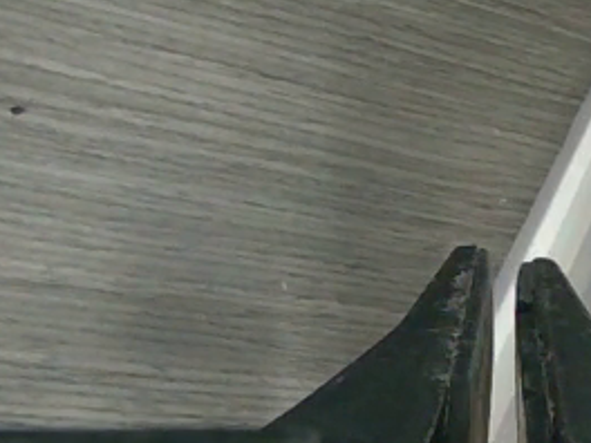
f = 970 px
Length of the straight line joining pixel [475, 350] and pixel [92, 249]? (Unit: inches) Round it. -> 5 inches
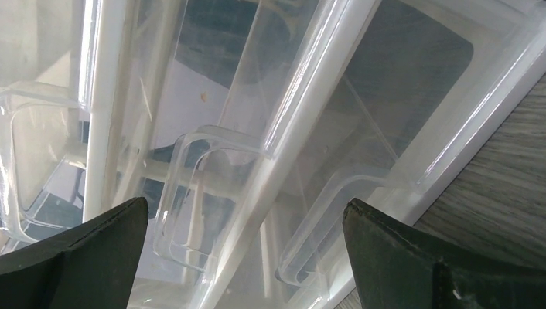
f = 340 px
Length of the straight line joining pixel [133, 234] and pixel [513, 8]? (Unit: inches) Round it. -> 6 inches
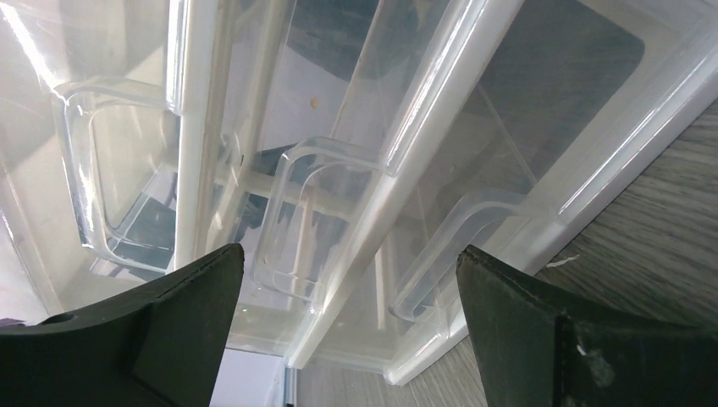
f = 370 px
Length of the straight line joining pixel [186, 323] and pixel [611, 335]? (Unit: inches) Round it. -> 4 inches
